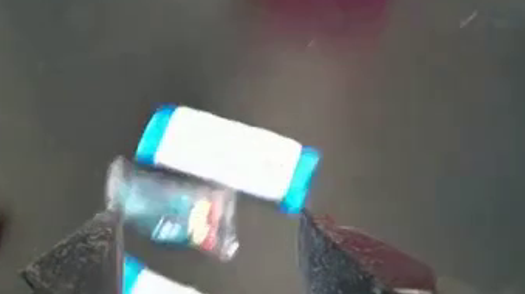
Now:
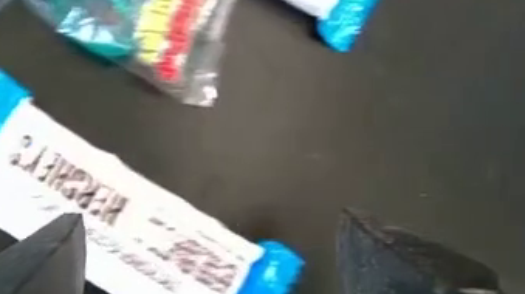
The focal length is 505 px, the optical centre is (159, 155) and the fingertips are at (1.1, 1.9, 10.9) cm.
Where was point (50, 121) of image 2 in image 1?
[159, 280]
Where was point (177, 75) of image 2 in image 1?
[214, 243]
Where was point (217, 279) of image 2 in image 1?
out of view
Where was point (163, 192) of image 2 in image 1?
out of view
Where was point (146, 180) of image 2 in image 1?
out of view
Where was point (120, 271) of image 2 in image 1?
out of view
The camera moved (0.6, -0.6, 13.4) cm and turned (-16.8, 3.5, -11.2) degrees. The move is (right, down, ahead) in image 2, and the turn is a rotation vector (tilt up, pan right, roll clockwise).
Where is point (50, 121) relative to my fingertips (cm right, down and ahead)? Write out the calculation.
Match in image 1: (159, 280)
Lens distortion: small
Without the rotation = (159, 280) rotated by (16.8, -3.5, 11.2) degrees = (119, 125)
Disparity in x = 119 - 50 = 69 px
Pixels from centre = 119 - 159 = -40 px
Depth = (focal length * move right - pixels from centre * move ahead) / disparity = (505 * 0.6 - (-40) * 13.4) / 69 = (303 - (-536)) / 69 = 839 / 69 = 12.2 cm
Right of the camera = (x - centre x) * depth / focal length = (50 - 159) * 12.2 / 505 = -2.6 cm
Down from the camera = (y - centre y) * depth / focal length = (121 - 155) * 12.2 / 505 = -0.8 cm
Offset = (right, down, depth) - fingertips = (-2.6, -0.8, 12.2) - (1.1, 1.9, 10.9) = (-3.7, -2.7, 1.3) cm
Between the fingers? no
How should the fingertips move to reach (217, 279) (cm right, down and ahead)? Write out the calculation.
Match in image 1: out of view, so can't triangulate
Estimated depth ~ 12.6 cm
Right of the camera = (x - centre x) * depth / focal length = (217 - 159) * 12.6 / 505 = 1.4 cm
Down from the camera = (y - centre y) * depth / focal length = (279 - 155) * 12.6 / 505 = 3.1 cm
Offset = (right, down, depth) - fingertips = (1.4, 3.1, 12.6) - (1.1, 1.9, 10.9) = (0.3, 1.2, 1.7) cm
Between the fingers? maybe
